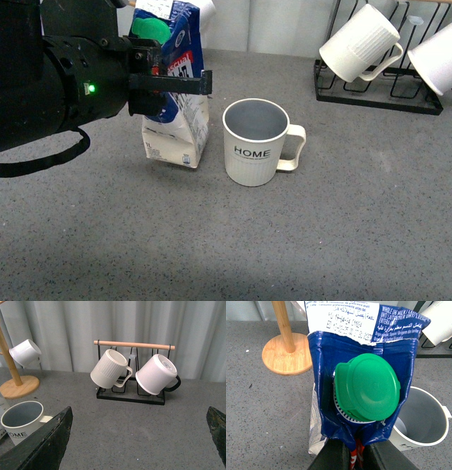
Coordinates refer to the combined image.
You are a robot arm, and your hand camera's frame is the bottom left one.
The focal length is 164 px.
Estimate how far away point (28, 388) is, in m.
0.58
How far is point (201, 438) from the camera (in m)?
0.42
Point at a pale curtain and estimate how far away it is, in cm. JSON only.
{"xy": [115, 307], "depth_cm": 58.7}
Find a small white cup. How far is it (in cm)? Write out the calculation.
Location: (26, 352)
Edge pixels: (16, 362), (39, 348)
Size in pixels = sqrt((39 - 16)**2 + (362 - 348)**2) = 27 px
Real size ~ 8.4 cm
Depth = focal length * real size / size in pixels = 164 * 8.4 / 27 = 51.0 cm
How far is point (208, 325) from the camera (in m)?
0.56
